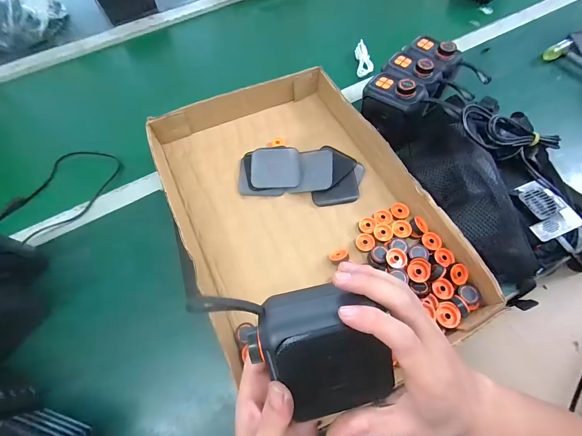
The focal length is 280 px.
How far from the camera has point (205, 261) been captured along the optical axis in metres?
0.389

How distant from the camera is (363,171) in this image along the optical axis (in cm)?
45.1

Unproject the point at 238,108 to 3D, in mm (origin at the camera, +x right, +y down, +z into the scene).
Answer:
(-94, -195, 498)

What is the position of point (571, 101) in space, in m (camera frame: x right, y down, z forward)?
(0.520, -0.216, 0.521)

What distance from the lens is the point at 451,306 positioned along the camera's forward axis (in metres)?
0.336

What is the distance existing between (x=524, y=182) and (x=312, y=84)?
0.364 metres

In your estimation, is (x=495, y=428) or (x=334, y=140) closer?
(x=495, y=428)

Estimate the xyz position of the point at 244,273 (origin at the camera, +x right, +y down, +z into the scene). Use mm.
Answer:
(-64, 77, 387)

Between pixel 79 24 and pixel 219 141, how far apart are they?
61.4 cm

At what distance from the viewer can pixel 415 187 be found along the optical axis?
1.275 feet

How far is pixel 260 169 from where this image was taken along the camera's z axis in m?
0.444

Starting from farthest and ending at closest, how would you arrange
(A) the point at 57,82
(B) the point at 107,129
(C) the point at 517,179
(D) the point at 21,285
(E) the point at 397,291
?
(B) the point at 107,129 → (A) the point at 57,82 → (C) the point at 517,179 → (D) the point at 21,285 → (E) the point at 397,291

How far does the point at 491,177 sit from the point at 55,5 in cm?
99.5

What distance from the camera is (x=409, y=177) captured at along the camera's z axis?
0.391 m

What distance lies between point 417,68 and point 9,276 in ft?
2.034

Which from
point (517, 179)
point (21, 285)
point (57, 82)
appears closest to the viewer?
point (21, 285)

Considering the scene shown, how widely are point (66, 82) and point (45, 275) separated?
26.76 inches

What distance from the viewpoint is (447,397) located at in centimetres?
18.6

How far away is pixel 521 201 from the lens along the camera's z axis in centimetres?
36.2

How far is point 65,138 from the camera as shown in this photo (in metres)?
0.884

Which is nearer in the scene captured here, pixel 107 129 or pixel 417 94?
pixel 417 94

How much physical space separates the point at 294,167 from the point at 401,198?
170 mm
